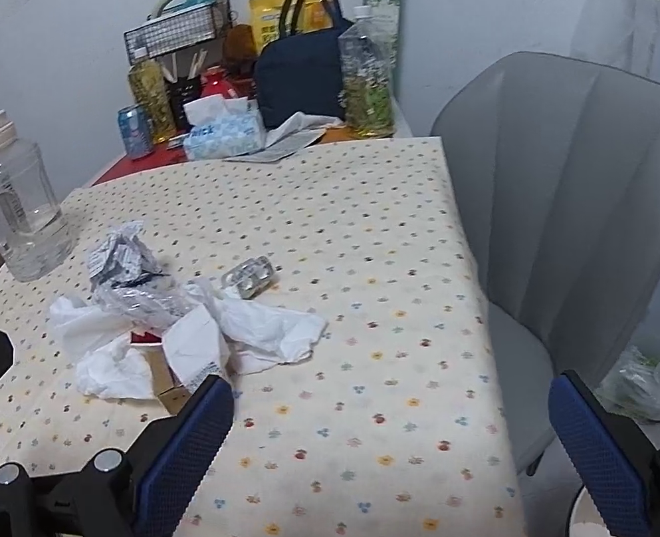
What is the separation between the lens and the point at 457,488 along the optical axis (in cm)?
20.6

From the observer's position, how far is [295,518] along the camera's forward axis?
20.7 centimetres

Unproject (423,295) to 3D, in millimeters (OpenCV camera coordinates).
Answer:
(80, 24, 345)

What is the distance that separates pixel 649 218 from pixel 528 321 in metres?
0.335

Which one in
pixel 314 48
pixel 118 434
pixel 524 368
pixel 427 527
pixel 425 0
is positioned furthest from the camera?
pixel 425 0

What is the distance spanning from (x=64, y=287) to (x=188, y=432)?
46.6 cm

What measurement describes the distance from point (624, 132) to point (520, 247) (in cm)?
27.8

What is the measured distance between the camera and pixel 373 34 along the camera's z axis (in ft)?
1.911

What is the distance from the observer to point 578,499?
1.395ft

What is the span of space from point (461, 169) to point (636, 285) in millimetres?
375

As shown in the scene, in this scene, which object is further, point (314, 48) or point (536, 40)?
point (536, 40)

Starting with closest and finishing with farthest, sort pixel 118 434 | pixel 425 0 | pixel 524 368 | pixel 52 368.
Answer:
pixel 118 434 < pixel 52 368 < pixel 524 368 < pixel 425 0

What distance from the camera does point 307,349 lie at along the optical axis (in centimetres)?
30.2

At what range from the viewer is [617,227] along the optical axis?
0.445 metres

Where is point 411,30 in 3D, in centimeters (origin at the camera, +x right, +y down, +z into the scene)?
(19.4, -62.4, 92.5)

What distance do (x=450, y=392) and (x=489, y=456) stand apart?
5.5cm

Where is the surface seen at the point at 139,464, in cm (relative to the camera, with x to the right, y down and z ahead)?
(-4.2, 4.1, 7.3)

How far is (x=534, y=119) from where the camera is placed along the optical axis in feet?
1.899

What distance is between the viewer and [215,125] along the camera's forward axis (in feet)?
2.189

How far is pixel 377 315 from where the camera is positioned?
333 millimetres

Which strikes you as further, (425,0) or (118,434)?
(425,0)

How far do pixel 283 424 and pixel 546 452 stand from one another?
0.917 metres
